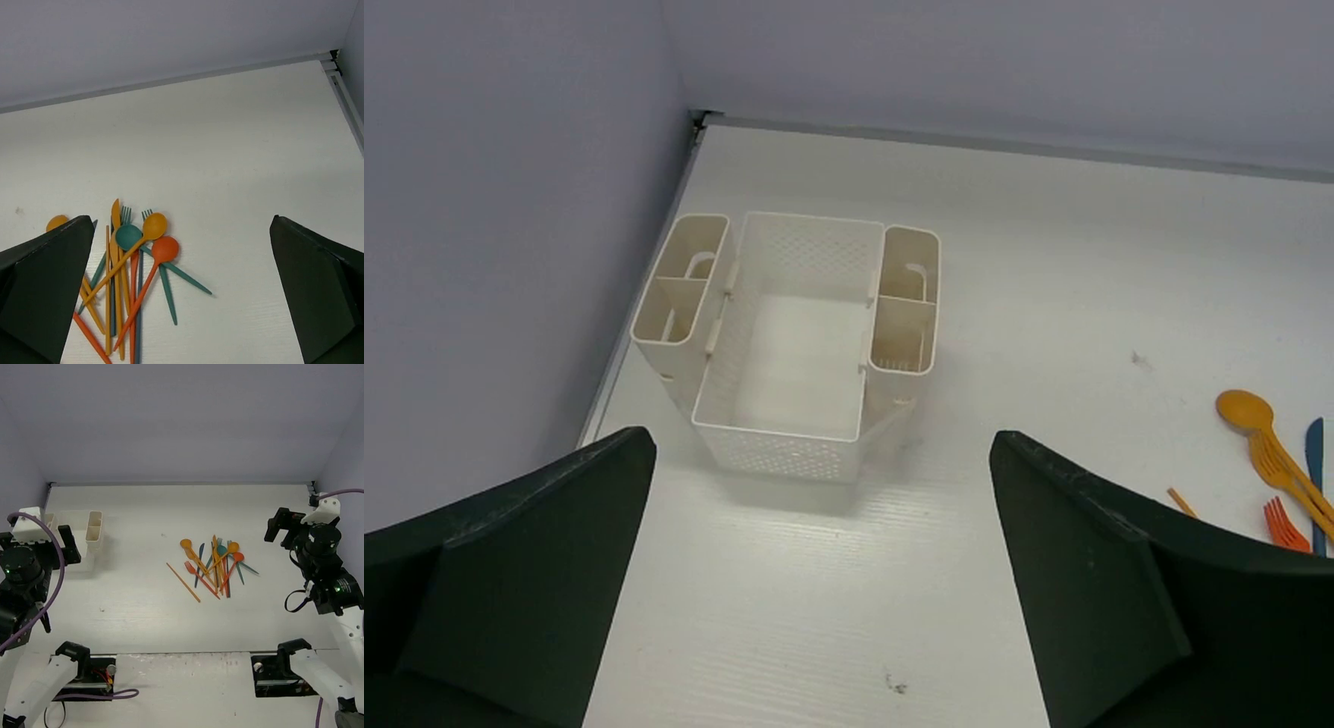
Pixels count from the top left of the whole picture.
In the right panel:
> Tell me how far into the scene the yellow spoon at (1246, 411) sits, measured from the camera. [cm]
51.1
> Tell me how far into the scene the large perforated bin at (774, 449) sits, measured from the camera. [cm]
43.8
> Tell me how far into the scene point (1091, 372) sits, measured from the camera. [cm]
53.9
